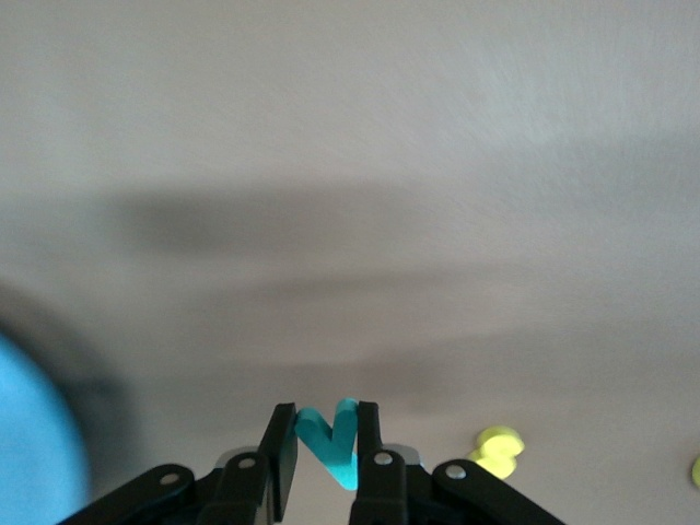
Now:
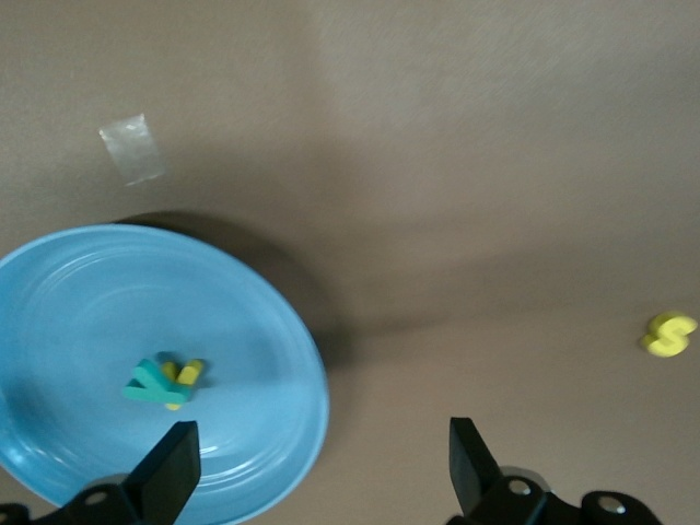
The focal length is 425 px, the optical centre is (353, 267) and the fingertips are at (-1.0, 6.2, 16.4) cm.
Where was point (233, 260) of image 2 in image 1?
out of view
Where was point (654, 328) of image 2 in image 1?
[480, 444]
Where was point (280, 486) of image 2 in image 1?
out of view
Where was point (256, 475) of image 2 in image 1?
out of view
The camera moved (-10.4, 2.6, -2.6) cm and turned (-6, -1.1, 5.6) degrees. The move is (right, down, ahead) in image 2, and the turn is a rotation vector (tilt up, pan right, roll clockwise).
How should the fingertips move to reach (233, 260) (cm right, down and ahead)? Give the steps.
In image 1: out of view, so can't triangulate
Depth by eye ≈ 20.3 cm
Right of the camera = (x − centre x) × depth ÷ focal length = (233 − 353) × 20.3 ÷ 425 = -5.7 cm
Down from the camera = (y − centre y) × depth ÷ focal length = (260 − 267) × 20.3 ÷ 425 = -0.3 cm
Offset = (right, down, depth) − fingertips = (-5.7, -0.3, 20.3) − (-1.0, 6.2, 16.4) = (-4.7, -6.5, 3.9) cm
Between the fingers? no
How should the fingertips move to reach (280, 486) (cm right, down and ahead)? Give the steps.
In image 1: out of view, so can't triangulate
Depth by eye ≈ 25.2 cm
Right of the camera = (x − centre x) × depth ÷ focal length = (280 − 353) × 25.2 ÷ 425 = -4.3 cm
Down from the camera = (y − centre y) × depth ÷ focal length = (486 − 267) × 25.2 ÷ 425 = 13.0 cm
Offset = (right, down, depth) − fingertips = (-4.3, 13.0, 25.2) − (-1.0, 6.2, 16.4) = (-3.3, 6.8, 8.8) cm
Between the fingers? no
